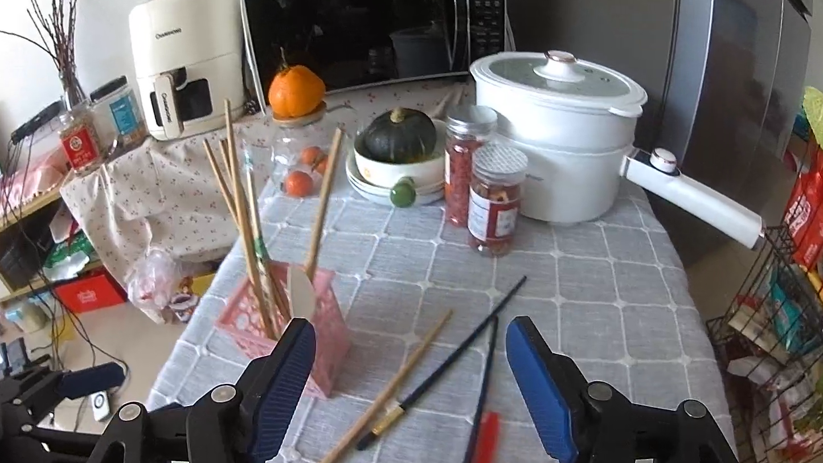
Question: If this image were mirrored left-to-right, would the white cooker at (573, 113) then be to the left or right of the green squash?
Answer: left

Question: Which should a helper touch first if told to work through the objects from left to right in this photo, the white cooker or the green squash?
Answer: the green squash

